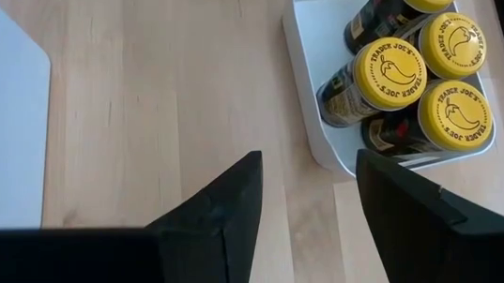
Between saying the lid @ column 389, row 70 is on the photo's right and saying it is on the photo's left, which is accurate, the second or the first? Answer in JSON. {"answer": "the first"}
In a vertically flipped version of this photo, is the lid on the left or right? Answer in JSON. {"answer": "right"}
